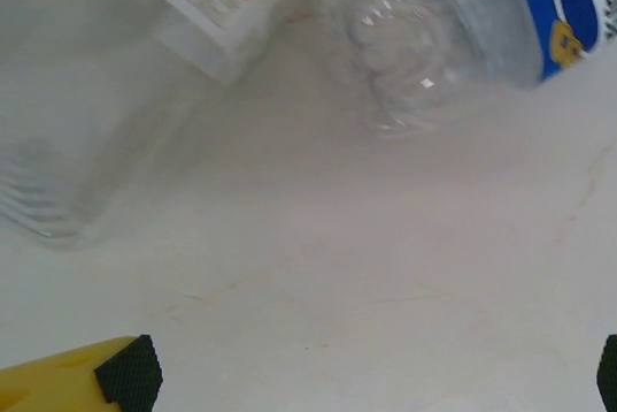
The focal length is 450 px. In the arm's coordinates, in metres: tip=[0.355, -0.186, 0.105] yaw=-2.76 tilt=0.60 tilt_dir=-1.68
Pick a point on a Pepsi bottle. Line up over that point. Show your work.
Pepsi bottle: pixel (473, 7)
Spot straight below the gripper: (307, 295)
Gap right in the picture ≈ 0.051 m
Gap up in the picture ≈ 0.102 m
Picture right, in the arm's axes = (cos(yaw), sin(yaw)) = (cos(-2.76), sin(-2.76)) = (-0.928, -0.372)
Picture up, in the arm's axes = (-sin(yaw), cos(yaw)) = (0.372, -0.928)
Move = gap right × picture right + gap up × picture up = 0.051 × (-0.928, -0.372) + 0.102 × (0.372, -0.928) = (-0.009, -0.114) m
Target = tip + move = (0.355, -0.186) + (-0.009, -0.114) = (0.346, -0.300) m
Length of the move = √((-0.009)² + (-0.114)²) = 0.114 m
Lined up before the move (within 0.02 m)? 0.114 ≥ 0.02, so no
